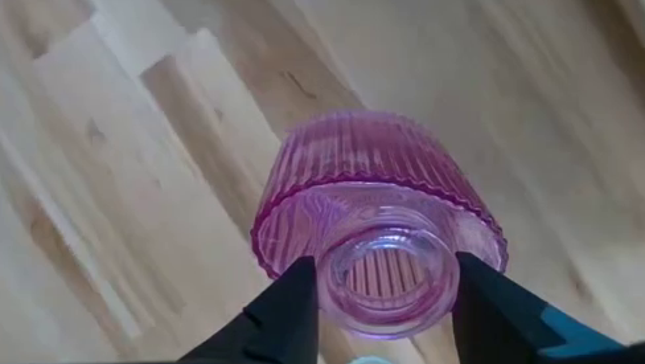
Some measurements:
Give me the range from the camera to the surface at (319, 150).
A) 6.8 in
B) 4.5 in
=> B) 4.5 in
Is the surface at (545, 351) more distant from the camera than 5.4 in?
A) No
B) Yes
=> A) No
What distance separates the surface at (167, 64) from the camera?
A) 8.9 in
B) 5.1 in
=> A) 8.9 in
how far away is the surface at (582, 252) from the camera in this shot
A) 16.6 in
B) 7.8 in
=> B) 7.8 in
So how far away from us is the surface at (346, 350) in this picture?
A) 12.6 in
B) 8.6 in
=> B) 8.6 in
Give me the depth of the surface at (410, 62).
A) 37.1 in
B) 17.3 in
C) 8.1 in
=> C) 8.1 in
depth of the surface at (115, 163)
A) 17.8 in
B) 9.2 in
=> B) 9.2 in
